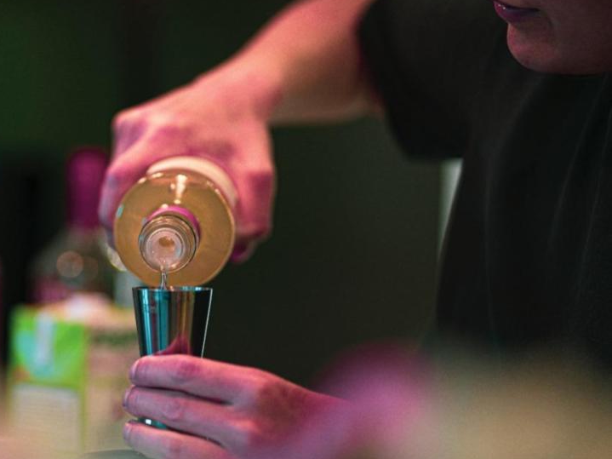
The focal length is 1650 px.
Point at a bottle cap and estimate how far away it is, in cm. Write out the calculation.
Position in the image: (85, 186)
Opposite edges: (81, 227), (89, 147)
Apparent span = sqrt((89 - 81)^2 + (227 - 147)^2) = 80 px
True span ≈ 8.2 cm
Distance = focal length * true span / apparent span = 1650 * 8.2 / 80 = 169.1 cm
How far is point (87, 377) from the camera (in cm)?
140.1
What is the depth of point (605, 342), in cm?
108.5
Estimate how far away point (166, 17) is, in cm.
221.3
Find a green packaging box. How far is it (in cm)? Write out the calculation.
Position in the image: (71, 374)
Opposite edges: (63, 450), (78, 297)
Apparent span = sqrt((78 - 63)^2 + (450 - 297)^2) = 154 px
True span ≈ 13.2 cm
Distance = focal length * true span / apparent span = 1650 * 13.2 / 154 = 141.4 cm
